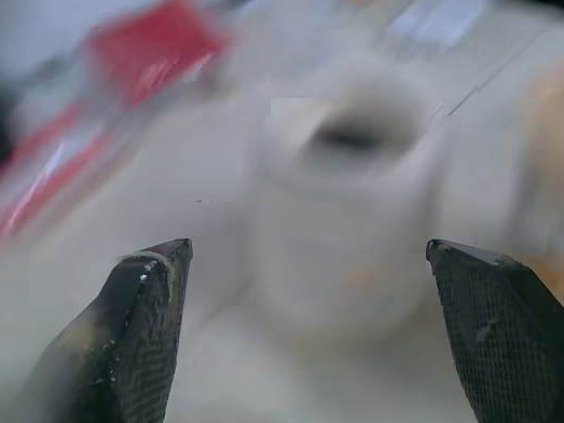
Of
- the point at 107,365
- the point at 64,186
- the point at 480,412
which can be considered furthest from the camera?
the point at 64,186

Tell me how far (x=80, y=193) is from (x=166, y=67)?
165 millimetres

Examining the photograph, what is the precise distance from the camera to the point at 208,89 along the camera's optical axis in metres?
0.516

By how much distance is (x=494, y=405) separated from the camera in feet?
0.243

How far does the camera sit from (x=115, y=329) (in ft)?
0.200

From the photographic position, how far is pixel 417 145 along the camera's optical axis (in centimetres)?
23.0

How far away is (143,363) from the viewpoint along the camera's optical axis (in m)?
0.067

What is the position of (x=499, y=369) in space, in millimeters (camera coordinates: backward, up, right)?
(-72, -27, 37)

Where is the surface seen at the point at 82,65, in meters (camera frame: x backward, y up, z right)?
(-0.467, 0.164, -0.224)

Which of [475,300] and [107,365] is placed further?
[475,300]

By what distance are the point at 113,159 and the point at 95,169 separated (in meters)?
0.025

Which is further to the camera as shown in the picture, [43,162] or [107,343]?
[43,162]

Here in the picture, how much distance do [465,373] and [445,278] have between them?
0.066 feet

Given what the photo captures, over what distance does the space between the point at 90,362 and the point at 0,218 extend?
1.212 feet

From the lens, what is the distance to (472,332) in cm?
8.2

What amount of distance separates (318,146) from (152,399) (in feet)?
0.689

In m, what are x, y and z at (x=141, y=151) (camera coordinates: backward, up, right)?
(-0.457, 0.065, -0.153)

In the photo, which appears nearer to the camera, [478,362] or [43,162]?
[478,362]

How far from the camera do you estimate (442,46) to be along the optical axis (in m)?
0.547

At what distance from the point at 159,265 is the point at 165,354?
17mm

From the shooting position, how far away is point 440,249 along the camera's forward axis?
0.095 metres

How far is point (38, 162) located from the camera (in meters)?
0.391

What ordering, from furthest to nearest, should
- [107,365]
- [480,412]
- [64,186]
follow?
[64,186]
[480,412]
[107,365]
